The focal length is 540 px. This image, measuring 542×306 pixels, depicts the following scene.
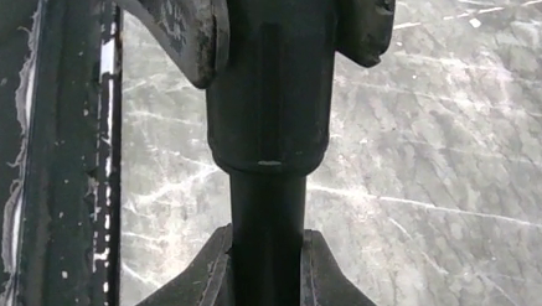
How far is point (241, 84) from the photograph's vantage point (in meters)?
0.098

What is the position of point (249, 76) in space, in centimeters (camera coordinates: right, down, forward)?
(-0.4, -1.4, 9.7)

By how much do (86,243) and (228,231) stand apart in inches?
9.35

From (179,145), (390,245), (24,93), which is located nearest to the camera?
(390,245)

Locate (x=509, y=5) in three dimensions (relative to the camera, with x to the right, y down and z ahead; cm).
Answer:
(16.6, -10.3, 37.2)

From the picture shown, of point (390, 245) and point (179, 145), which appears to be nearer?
point (390, 245)

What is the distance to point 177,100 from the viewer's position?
0.385 m

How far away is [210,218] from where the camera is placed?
0.340 meters

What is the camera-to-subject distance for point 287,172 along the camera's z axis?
10.7 centimetres

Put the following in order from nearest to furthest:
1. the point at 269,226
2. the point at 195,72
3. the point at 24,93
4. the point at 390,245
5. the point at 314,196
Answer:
the point at 195,72
the point at 269,226
the point at 390,245
the point at 314,196
the point at 24,93

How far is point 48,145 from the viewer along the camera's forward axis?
0.384 meters

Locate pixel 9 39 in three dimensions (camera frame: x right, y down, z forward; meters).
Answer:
(-0.206, -0.089, 0.434)

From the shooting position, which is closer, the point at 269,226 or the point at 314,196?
the point at 269,226

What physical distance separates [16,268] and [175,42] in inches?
11.86

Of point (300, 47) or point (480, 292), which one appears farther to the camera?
point (480, 292)

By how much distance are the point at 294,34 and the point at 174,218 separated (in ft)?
0.877

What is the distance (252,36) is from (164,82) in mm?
312

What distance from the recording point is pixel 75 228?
35.3 centimetres

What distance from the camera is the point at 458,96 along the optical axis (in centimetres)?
34.8

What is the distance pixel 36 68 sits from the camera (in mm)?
416

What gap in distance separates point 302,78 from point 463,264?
24.1 cm

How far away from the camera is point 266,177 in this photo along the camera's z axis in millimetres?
108
